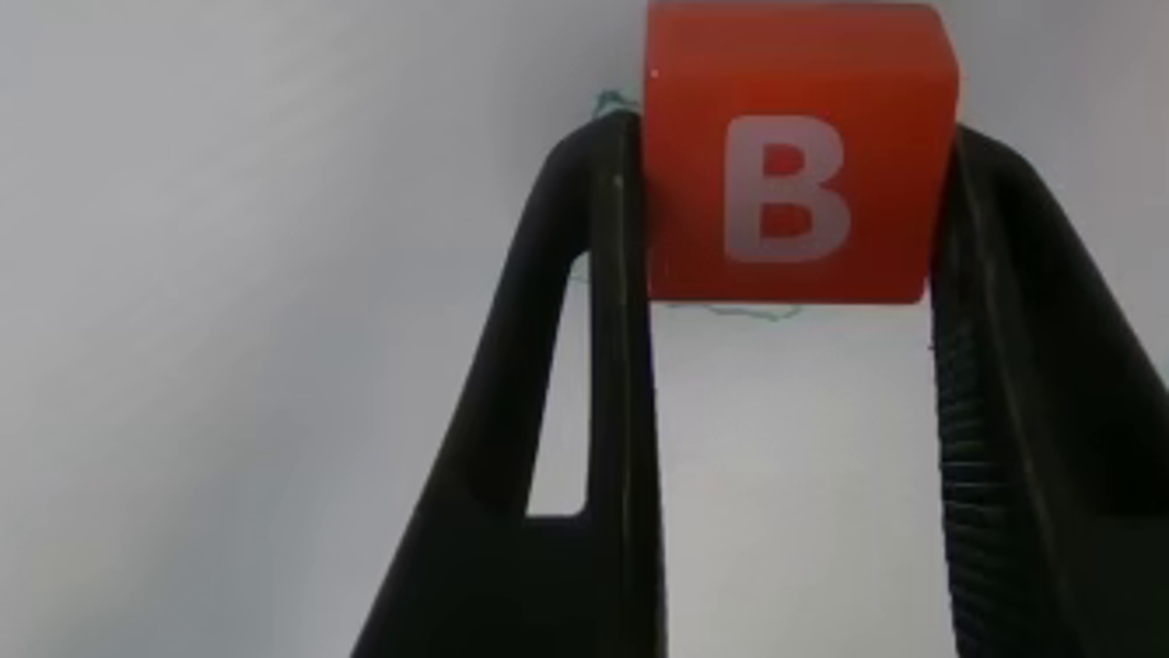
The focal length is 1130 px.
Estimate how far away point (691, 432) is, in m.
0.213
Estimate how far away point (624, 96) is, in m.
0.169
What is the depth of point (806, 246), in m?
0.121
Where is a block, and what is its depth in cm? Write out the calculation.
Position in the image: (799, 89)
Edges: (645, 152), (950, 152)
Size in pixels = 950 - 645 = 305 px
Real size ~ 3.1 cm
Distance from the camera = focal length * real size / size in pixels = 1130 * 3.1 / 305 = 11.5 cm
